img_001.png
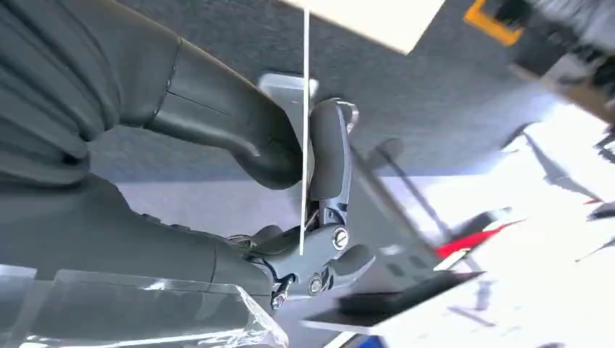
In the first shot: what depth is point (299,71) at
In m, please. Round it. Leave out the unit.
1.4
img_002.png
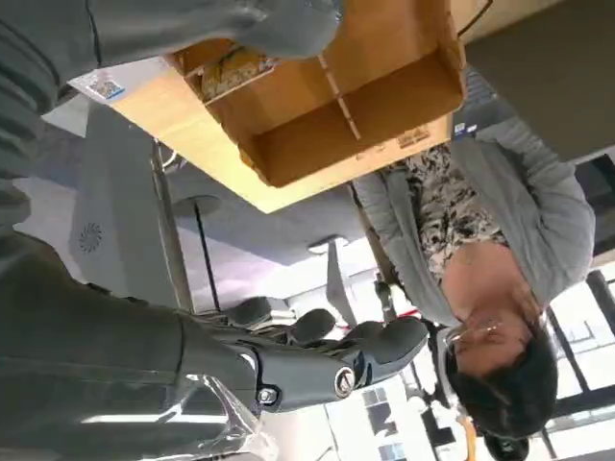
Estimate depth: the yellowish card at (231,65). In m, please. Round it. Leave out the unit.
0.3
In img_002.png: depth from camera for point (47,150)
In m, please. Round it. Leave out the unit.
1.6
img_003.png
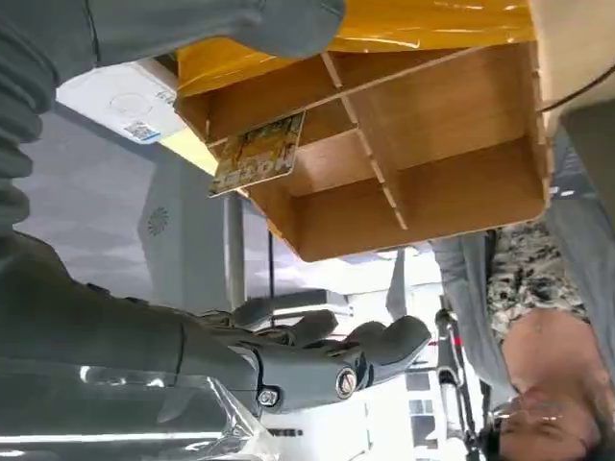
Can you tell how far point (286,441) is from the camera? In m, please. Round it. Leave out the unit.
4.9
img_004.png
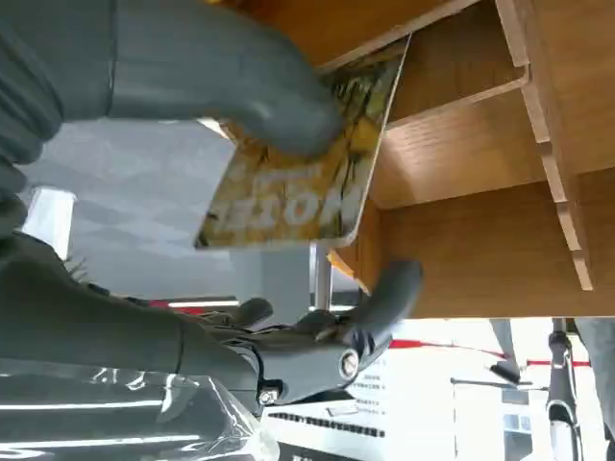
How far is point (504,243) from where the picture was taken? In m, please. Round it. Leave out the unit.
0.2
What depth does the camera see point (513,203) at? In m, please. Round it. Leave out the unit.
0.2
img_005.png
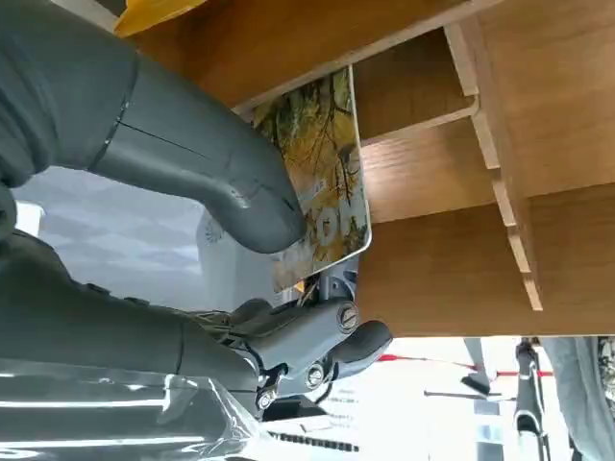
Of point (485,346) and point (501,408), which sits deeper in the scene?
point (501,408)
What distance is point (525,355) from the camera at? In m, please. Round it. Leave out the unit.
1.8
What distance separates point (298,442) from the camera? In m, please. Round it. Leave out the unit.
5.0
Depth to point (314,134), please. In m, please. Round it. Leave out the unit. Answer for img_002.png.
0.4
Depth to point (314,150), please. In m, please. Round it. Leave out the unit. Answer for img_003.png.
0.3
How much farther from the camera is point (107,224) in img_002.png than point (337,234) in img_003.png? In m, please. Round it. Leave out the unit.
0.9
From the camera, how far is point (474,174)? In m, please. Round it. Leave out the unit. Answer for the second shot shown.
0.9
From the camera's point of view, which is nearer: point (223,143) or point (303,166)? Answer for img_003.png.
point (223,143)
